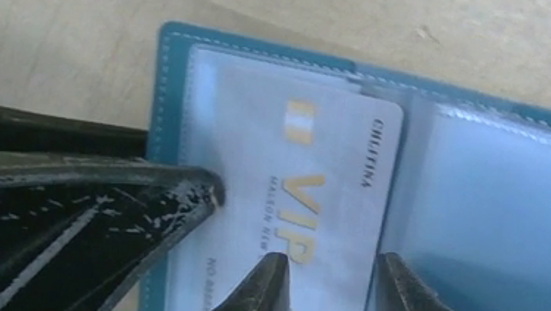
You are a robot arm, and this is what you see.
How far away does the spot at (207, 153) sit from the point where this was shot?
7.3 in

How much distance separates the camera from the spot at (334, 201)?
6.7 in

What's the distance from my viewpoint to the spot at (115, 258)?
6.6 in

From where the camera sits, does the spot at (74, 217) lie nearer than the spot at (262, 277)? Write 1 for yes and 0 for no.
0

Work out how far the spot at (30, 244) is from the camera's viewpoint.
6.1 in

Range to the spot at (426, 57)?
6.1 in

